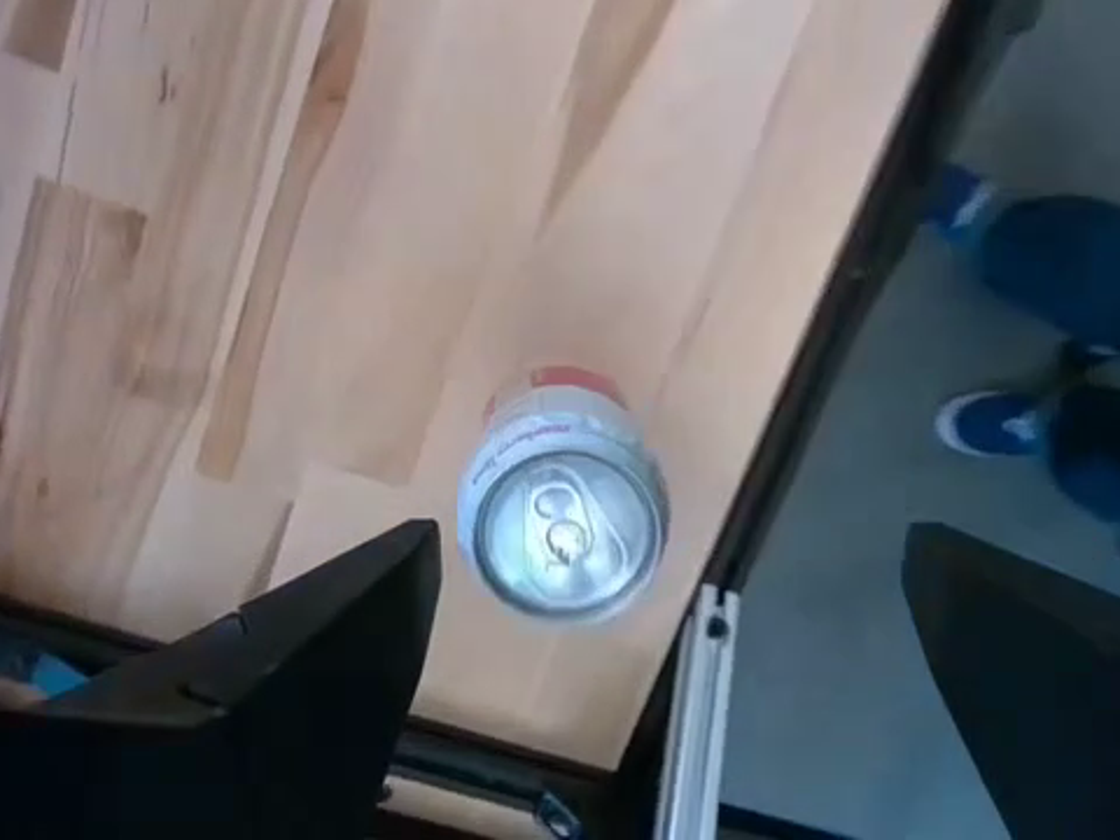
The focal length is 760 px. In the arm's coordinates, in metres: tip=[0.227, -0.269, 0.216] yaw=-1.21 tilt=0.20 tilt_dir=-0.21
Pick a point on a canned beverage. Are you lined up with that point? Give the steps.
Canned beverage: at (563, 500)
Spot straight below the gripper: (604, 422)
Gap right in the picture ≈ -0.013 m
Gap up in the picture ≈ -0.020 m
Picture right, in the arm's axes = (cos(yaw), sin(yaw)) = (cos(-1.21), sin(-1.21)) = (0.353, -0.936)
Picture up, in the arm's axes = (-sin(yaw), cos(yaw)) = (0.936, 0.353)
Move = gap right × picture right + gap up × picture up = -0.013 × (0.353, -0.936) + (-0.020) × (0.936, 0.353) = (-0.023, 0.005) m
Goal = tip + move = (0.227, -0.269) + (-0.023, 0.005) = (0.204, -0.264) m
Length of the move = √((-0.023)² + 0.005²) = 0.024 m
Lined up (within 0.02 m)? 0.024 ≥ 0.02, so no
